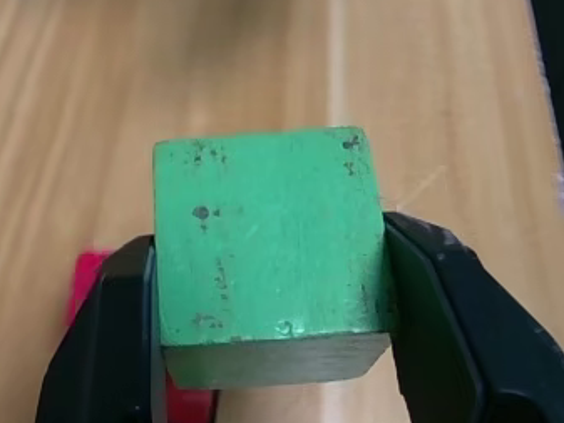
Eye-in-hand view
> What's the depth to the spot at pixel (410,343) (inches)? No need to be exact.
4
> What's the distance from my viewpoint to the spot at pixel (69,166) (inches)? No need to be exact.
9
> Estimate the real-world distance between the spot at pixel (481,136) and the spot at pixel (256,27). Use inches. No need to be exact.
4
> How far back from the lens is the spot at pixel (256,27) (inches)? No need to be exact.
11
